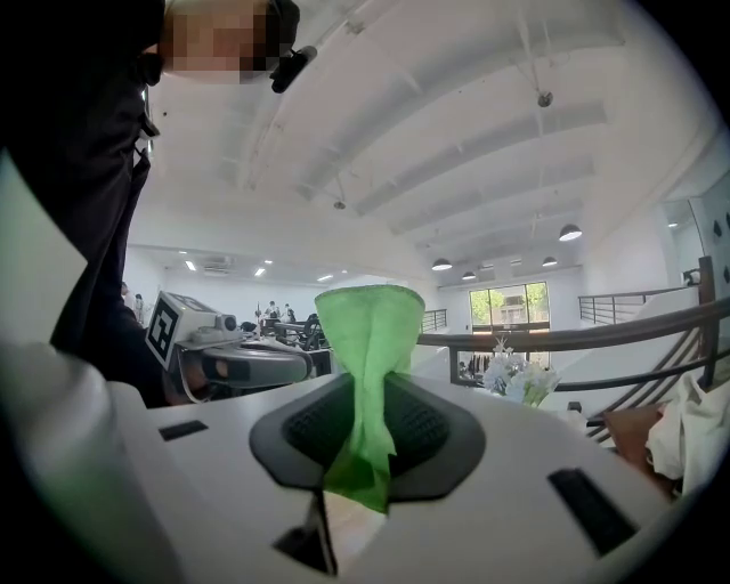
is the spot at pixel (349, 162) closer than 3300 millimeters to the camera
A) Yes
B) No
A) Yes

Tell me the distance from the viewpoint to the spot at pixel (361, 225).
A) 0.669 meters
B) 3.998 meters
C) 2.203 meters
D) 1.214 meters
B) 3.998 meters

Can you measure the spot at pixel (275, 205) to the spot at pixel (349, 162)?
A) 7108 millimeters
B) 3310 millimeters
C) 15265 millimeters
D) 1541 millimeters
D) 1541 millimeters

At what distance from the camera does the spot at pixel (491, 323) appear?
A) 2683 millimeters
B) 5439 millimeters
B) 5439 millimeters

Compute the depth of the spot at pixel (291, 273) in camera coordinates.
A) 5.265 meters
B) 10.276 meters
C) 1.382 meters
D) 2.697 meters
A) 5.265 meters

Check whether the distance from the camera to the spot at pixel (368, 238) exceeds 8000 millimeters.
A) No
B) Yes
A) No

